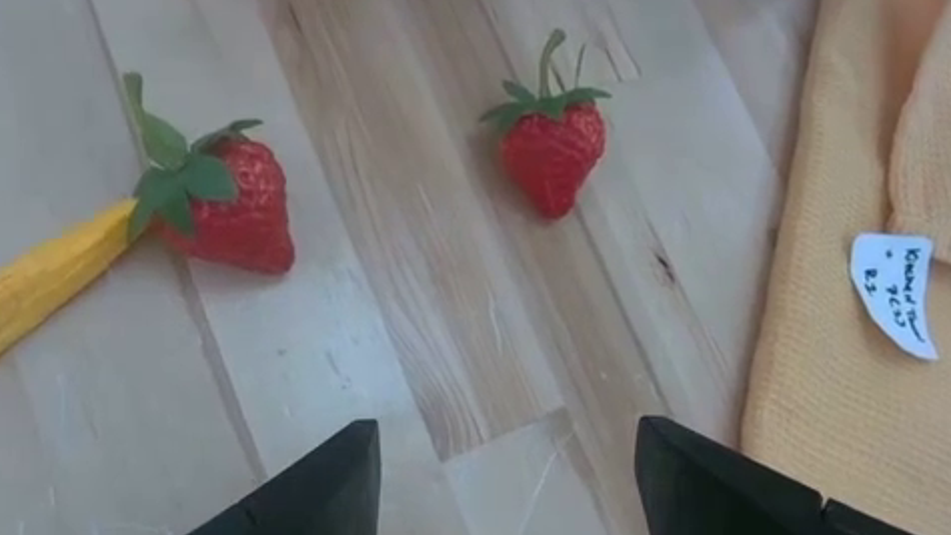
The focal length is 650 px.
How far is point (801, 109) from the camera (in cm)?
26.3
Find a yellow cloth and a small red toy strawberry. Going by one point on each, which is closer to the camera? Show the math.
Yellow cloth: at (941, 133), depth ≈ 26.9 cm
Small red toy strawberry: at (551, 125), depth ≈ 18.7 cm
Compare the depths: 18.7 < 26.9
Closer: small red toy strawberry
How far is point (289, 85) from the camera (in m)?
0.192
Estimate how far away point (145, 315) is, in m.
0.162
